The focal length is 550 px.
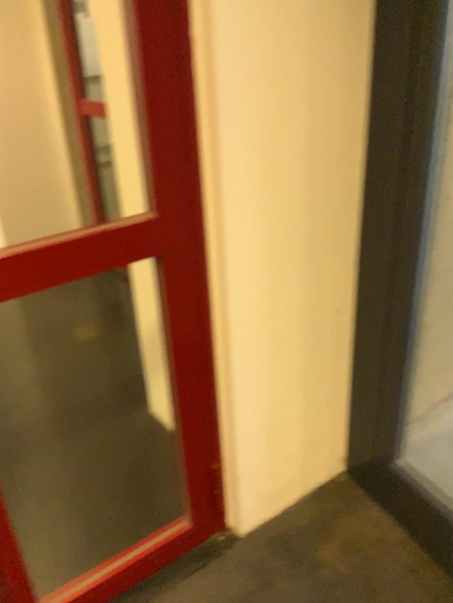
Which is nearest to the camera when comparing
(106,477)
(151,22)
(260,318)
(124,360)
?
(151,22)

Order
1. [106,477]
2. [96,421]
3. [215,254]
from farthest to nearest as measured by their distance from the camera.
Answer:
1. [96,421]
2. [106,477]
3. [215,254]

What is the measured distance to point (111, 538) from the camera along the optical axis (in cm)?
177

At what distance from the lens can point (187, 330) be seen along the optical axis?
1446 millimetres

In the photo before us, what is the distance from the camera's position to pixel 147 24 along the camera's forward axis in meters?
1.13

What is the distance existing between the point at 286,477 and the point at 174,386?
0.60 m

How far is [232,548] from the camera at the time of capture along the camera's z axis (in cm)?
175

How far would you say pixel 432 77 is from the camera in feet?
4.97

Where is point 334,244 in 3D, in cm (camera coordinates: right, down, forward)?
(30, -16, 151)

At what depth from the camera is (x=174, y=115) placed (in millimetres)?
1201

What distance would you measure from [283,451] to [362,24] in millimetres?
1220

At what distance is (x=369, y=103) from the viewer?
1340 mm

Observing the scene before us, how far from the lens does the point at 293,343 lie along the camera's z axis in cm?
154

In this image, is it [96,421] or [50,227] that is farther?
[50,227]

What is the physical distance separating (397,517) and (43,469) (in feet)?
4.26

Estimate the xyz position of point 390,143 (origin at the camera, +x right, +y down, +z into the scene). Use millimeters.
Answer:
(402, -389, 1341)

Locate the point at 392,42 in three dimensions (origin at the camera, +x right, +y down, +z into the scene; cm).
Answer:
(38, -59, 124)

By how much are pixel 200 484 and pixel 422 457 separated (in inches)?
36.4

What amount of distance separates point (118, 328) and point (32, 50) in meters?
1.82

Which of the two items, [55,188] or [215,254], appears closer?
[215,254]

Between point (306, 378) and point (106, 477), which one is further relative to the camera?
point (106, 477)

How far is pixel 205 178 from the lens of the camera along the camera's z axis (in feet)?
4.05

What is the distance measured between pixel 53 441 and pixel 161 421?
20.6 inches
